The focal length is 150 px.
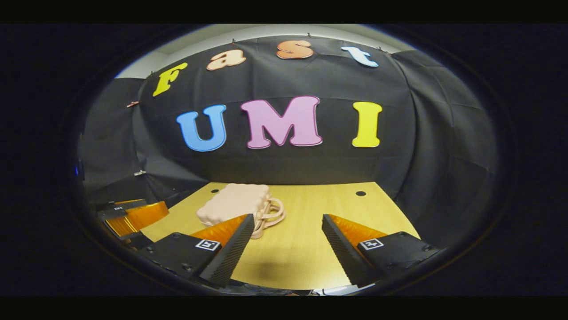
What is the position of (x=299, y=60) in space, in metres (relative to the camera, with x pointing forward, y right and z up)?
(0.544, 0.077, 0.597)

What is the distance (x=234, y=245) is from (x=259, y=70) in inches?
30.56

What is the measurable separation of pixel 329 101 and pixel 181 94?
0.854 metres

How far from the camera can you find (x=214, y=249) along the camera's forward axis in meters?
0.072

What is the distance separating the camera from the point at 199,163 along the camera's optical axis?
0.772 meters

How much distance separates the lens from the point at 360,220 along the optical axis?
1.587 feet

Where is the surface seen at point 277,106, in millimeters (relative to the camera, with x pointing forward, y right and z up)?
(623, -34, 306)

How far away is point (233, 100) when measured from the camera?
0.615m

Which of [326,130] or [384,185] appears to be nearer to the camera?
[326,130]

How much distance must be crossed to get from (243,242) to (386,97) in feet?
3.020

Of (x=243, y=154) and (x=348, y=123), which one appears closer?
(x=348, y=123)

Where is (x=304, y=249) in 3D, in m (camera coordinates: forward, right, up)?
(0.385, 0.066, -0.322)

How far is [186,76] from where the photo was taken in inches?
21.69

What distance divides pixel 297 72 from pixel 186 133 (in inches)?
28.72

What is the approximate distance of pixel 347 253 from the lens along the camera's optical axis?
7.9cm

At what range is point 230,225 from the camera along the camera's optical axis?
124 mm

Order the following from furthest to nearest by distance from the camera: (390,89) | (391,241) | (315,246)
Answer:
1. (390,89)
2. (315,246)
3. (391,241)

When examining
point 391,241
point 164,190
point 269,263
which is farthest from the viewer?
point 164,190

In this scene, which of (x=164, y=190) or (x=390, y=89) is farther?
(x=164, y=190)

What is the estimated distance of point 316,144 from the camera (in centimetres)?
68.2

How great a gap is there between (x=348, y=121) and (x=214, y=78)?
752mm

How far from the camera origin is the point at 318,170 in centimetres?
75.0

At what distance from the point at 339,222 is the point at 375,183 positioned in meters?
0.802
